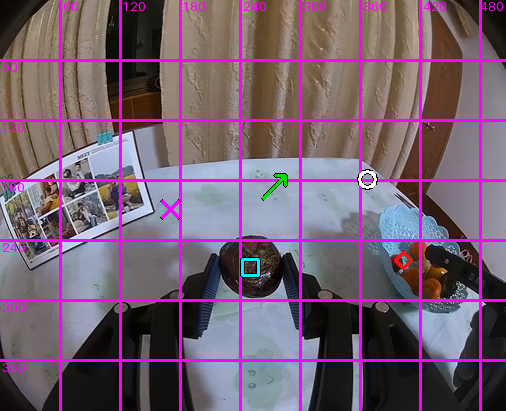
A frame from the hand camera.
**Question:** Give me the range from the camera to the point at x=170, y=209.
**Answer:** Around 30.9 cm.

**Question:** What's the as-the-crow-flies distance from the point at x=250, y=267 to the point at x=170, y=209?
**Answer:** Around 24.6 cm.

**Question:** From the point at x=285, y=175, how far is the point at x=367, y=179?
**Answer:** Around 24.1 cm.

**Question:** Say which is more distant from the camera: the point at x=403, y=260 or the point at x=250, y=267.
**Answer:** The point at x=403, y=260.

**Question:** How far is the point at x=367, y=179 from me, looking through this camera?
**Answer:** Around 45.4 cm.

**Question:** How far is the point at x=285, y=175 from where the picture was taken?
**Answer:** Around 41.7 cm.

